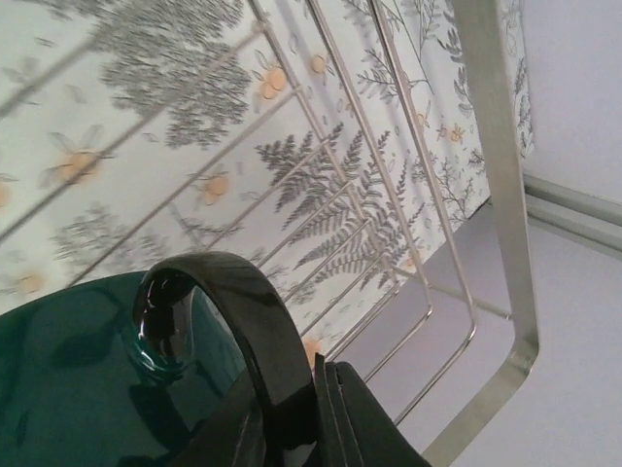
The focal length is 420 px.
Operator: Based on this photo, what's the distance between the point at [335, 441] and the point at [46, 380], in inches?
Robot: About 2.5 in
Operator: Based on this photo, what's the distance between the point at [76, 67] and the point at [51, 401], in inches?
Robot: About 5.0 in
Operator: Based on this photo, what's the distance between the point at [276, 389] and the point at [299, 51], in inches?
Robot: About 6.9 in
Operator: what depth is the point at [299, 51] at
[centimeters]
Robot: About 20.4 cm
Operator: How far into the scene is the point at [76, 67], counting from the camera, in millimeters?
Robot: About 154 mm
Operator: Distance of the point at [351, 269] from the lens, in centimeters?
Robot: About 29.1 cm
